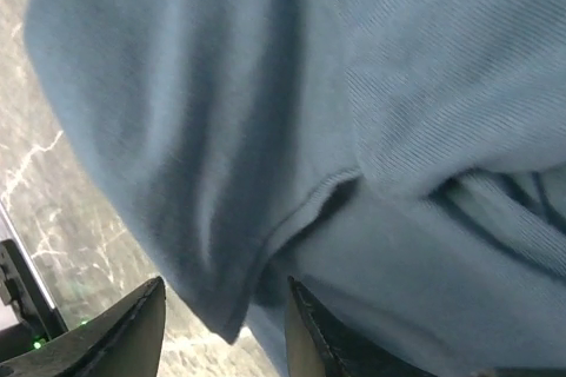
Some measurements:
- To get my fingers lined up with the cloth near x=373, y=127, which way and how far do I move sideways? In m, please. Round it.
= 0.03 to the right
- From where this photo was taken, how far away is the cloth near x=373, y=127? In m, please. Round it.
= 0.09
